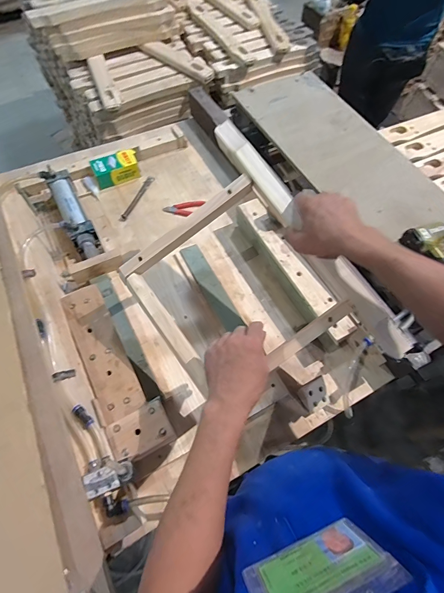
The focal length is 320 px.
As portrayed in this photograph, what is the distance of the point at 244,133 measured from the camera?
907mm

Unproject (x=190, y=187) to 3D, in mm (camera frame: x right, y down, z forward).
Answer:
(-88, -312, 916)

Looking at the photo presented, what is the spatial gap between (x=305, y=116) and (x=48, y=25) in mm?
968

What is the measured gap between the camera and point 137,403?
0.580 metres

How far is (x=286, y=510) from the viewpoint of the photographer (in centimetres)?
33.2

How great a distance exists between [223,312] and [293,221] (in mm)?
278

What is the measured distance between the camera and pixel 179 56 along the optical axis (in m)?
1.260

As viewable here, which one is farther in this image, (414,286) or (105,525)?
(105,525)

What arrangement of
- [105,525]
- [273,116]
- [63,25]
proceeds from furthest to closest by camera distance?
[63,25], [273,116], [105,525]

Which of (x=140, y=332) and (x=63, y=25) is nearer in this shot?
(x=140, y=332)

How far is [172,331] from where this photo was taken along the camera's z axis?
54.6 cm

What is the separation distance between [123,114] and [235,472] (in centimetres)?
126.9

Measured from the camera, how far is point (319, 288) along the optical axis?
70.2cm

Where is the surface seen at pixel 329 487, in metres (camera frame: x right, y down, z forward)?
(0.127, 0.226, 0.381)

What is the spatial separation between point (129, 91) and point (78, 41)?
0.843 feet

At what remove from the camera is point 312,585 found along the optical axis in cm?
22.7

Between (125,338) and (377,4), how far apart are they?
153.0 cm

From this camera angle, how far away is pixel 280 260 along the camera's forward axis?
0.729 metres

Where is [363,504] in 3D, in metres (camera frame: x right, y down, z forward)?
(0.142, 0.208, 0.323)

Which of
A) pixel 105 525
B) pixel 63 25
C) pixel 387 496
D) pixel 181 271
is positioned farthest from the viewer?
pixel 63 25

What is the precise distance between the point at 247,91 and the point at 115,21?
2.264ft

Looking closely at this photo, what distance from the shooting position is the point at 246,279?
2.604 ft

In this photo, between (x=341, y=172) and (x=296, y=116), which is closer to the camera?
(x=341, y=172)
